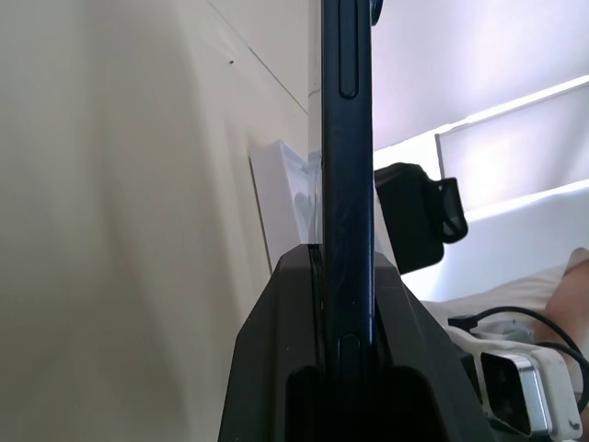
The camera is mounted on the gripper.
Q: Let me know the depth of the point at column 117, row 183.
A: Approximately 135mm
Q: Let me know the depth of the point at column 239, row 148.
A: Approximately 245mm
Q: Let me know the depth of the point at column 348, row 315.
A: Approximately 61mm
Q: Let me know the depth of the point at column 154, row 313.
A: Approximately 131mm
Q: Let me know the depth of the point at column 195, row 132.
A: Approximately 201mm
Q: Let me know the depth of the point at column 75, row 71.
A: Approximately 134mm
